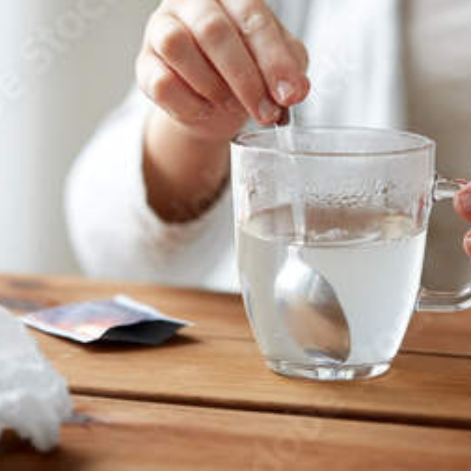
what is distance of the metal spoon at <308, 285> to the camera
598 millimetres
How far does the glass rim extend at its longest?
84 millimetres
From this vantage point, how far off is the foil packet?
663 millimetres
Estimate the distance that separates the metal spoon at <308, 285> and the glass rim at <336, 131>.
76 millimetres
